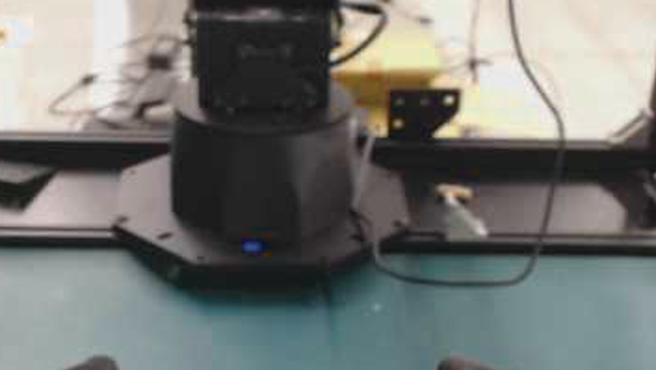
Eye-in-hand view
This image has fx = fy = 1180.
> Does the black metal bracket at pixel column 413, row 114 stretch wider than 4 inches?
no
